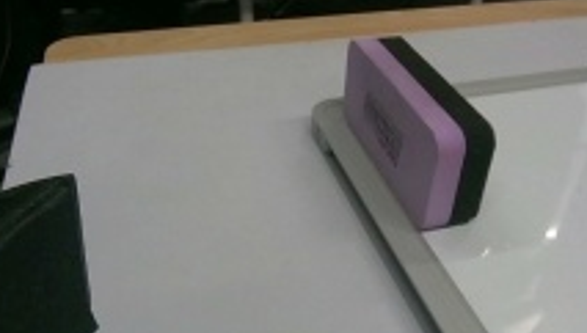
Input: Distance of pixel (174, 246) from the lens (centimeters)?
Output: 27.2
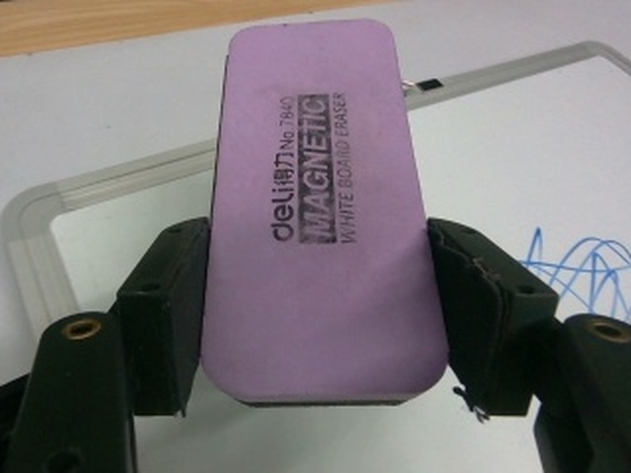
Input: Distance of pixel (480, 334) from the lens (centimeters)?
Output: 7.7
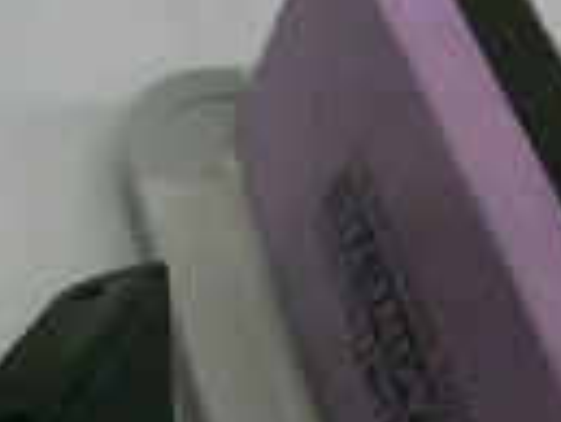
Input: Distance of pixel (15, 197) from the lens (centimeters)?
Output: 17.3
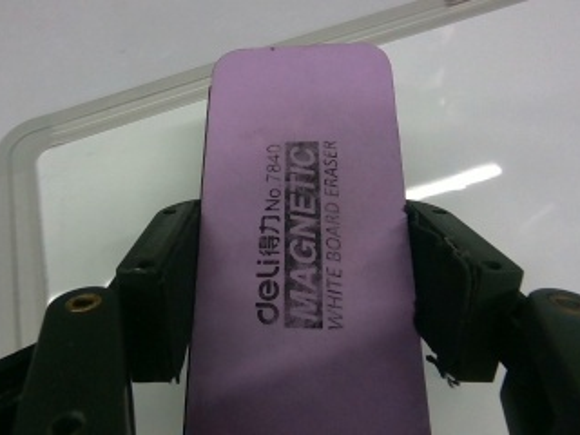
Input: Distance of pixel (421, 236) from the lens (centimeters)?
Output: 8.1
